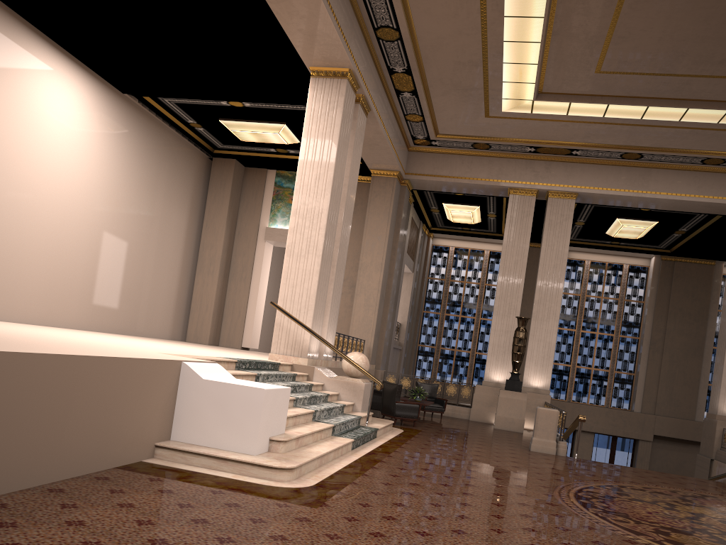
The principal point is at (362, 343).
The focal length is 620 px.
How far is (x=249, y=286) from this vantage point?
18358mm

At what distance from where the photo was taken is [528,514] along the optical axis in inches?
234

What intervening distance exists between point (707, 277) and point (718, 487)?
14310 millimetres

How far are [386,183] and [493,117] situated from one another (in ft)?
11.1

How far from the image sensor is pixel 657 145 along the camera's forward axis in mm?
15046

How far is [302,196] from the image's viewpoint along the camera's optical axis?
37.2 ft

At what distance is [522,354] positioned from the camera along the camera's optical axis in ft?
50.2

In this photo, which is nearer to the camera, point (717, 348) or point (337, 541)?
point (337, 541)

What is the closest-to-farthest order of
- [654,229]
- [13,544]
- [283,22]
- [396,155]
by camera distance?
[13,544]
[283,22]
[396,155]
[654,229]

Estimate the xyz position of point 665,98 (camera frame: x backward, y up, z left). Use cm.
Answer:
(-1295, 508, -627)

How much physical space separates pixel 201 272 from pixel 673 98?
1250 cm

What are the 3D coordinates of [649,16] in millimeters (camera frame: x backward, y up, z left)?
(-10231, 5361, -4697)

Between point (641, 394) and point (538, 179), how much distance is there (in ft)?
32.5

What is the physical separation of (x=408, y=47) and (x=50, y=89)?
6869 mm

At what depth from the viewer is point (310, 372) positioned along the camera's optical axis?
11.1 metres

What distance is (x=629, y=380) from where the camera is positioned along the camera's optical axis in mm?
22952

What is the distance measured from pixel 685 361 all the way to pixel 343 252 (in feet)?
50.0

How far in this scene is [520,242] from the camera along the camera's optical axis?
55.1ft

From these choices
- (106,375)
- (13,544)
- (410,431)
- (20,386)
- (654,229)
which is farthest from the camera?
(654,229)

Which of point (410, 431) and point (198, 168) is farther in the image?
point (198, 168)

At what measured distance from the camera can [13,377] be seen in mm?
4176

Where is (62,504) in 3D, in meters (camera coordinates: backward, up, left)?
(-4.18, -1.07, 2.01)

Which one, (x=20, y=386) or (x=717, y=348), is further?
(x=717, y=348)
